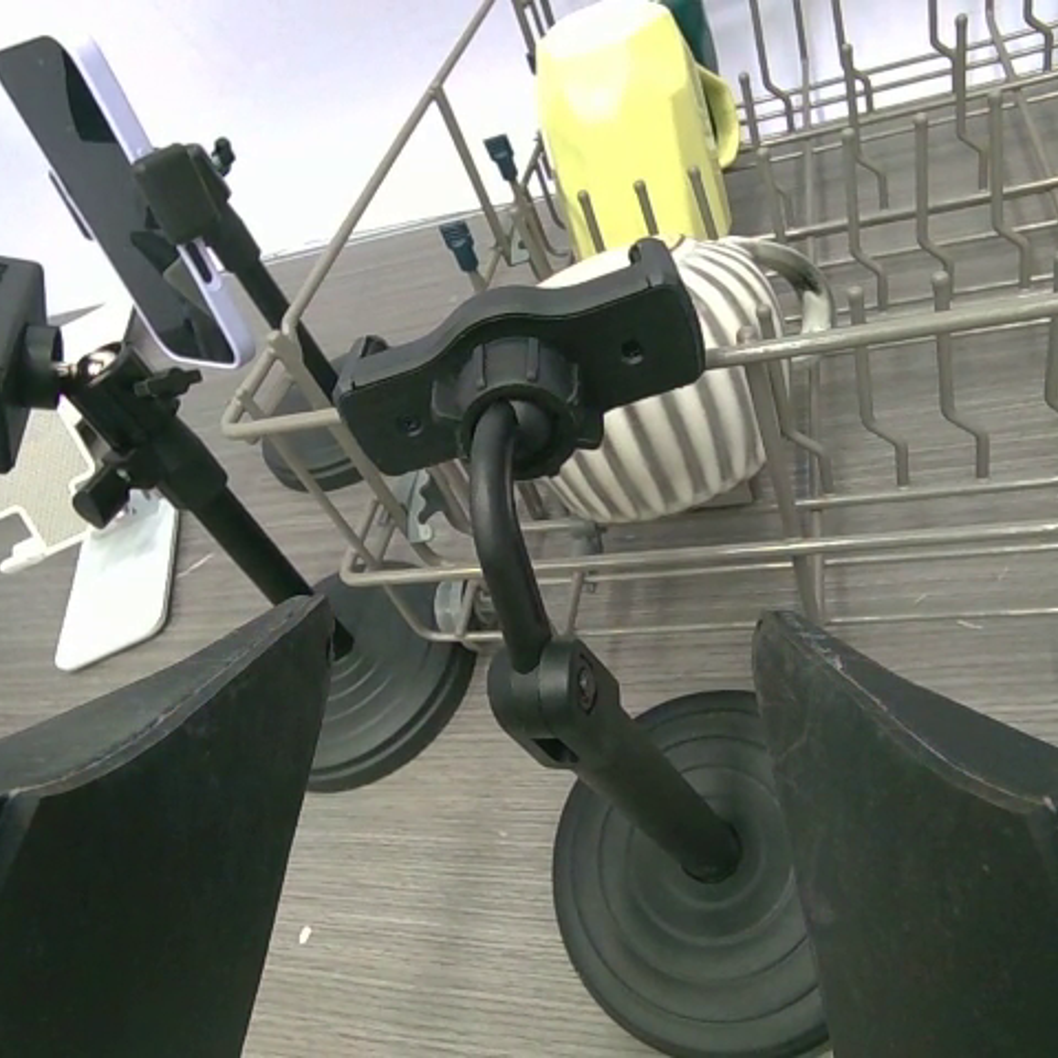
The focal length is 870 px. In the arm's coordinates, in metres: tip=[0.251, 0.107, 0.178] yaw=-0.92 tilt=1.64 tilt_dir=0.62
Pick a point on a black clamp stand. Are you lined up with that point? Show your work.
Black clamp stand: pixel (679, 920)
Spot straight below the gripper: (569, 680)
Error right in the image ≈ -0.013 m, ignoring height (the point only appears right of the landing spot because of the viewpoint)
Error up in the image ≈ 0.002 m
Image right, in the arm's axes = (cos(yaw), sin(yaw)) = (cos(-0.92), sin(-0.92)) = (0.606, -0.796)
Image up, in the arm's axes = (-sin(yaw), cos(yaw)) = (0.796, 0.606)
Move = error right × image right + error up × image up = -0.013 × (0.606, -0.796) + 0.002 × (0.796, 0.606) = (-0.006, 0.012) m
Target = tip + move = (0.251, 0.107) + (-0.006, 0.012) = (0.245, 0.119) m
Distance to move = √((-0.006)² + 0.012²) = 0.013 m
Lined up (within 0.02 m)? 0.013 < 0.02, so yes
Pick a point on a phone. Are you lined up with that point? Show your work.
Phone: pixel (62, 89)
Spot straight below the gripper: (569, 680)
Error right in the image ≈ -0.180 m
Error up in the image ≈ 0.267 m
Image right, in the arm's axes = (cos(yaw), sin(yaw)) = (cos(-0.92), sin(-0.92)) = (0.606, -0.796)
Image up, in the arm's axes = (-sin(yaw), cos(yaw)) = (0.796, 0.606)
Move = error right × image right + error up × image up = -0.180 × (0.606, -0.796) + 0.267 × (0.796, 0.606) = (0.103, 0.305) m
Target = tip + move = (0.251, 0.107) + (0.103, 0.305) = (0.354, 0.412) m
Distance to move = √(0.103² + 0.305²) = 0.322 m
Lined up (within 0.02 m)? 0.322 ≥ 0.02, so no
